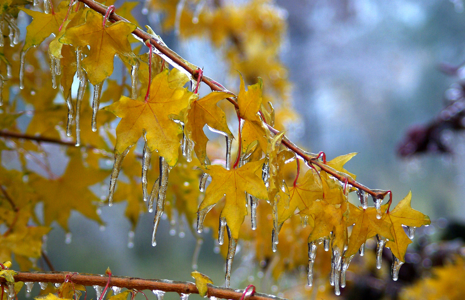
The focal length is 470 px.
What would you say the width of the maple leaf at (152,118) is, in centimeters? I'd say 6.0 centimetres.
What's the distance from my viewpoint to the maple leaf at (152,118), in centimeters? It's about 33.3 centimetres away.
